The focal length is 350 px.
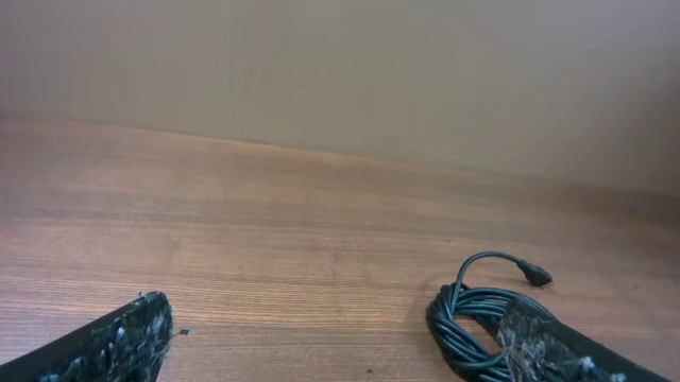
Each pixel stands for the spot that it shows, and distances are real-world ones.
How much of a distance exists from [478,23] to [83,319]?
24.73 inches

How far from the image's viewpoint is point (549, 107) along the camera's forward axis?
2.098 ft

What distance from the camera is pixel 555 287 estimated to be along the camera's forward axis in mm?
413

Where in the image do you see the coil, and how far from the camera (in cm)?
[468,319], 34.0 cm

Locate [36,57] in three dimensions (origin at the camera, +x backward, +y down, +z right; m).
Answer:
(-0.505, -0.199, -0.450)

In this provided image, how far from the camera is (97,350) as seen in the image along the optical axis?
67 millimetres

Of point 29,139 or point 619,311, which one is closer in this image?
point 619,311

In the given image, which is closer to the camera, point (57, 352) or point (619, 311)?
point (57, 352)

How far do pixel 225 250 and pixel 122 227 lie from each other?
11.2 cm

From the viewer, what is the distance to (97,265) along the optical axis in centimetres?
31.1

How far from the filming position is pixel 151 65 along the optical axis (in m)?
0.528

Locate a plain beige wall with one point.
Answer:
(340,74)

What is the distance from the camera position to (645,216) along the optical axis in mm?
658

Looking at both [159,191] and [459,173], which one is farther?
[459,173]

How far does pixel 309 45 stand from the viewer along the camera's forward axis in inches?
21.20

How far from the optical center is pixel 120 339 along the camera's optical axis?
0.074 metres

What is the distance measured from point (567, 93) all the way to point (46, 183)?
2.678 feet

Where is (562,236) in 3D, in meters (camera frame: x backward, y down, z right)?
(-0.527, 0.068, 0.342)

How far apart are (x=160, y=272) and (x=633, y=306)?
534 mm
